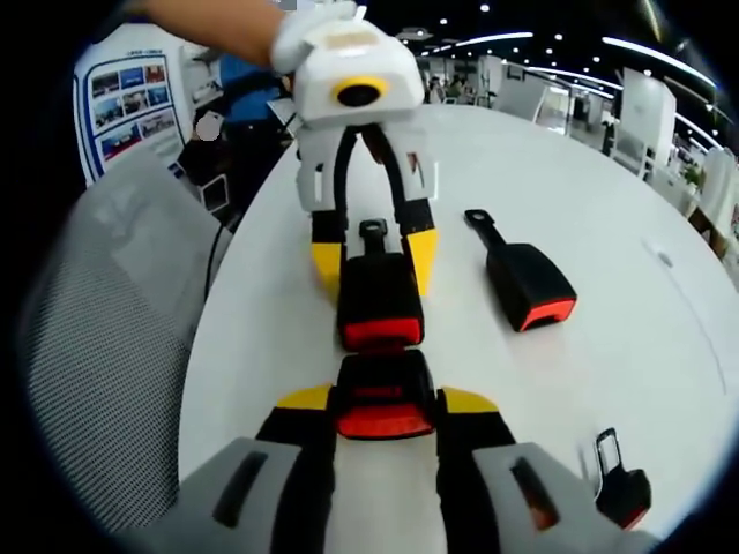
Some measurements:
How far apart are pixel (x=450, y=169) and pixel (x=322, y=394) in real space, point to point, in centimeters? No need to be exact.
roughly 38 cm

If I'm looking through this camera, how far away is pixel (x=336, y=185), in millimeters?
roughly 159 mm

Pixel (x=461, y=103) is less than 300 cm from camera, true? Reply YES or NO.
NO

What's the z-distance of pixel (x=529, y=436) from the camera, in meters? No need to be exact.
roughly 0.10 m

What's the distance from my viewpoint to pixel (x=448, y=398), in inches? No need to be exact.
roughly 4 in

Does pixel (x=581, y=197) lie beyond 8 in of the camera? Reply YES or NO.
YES

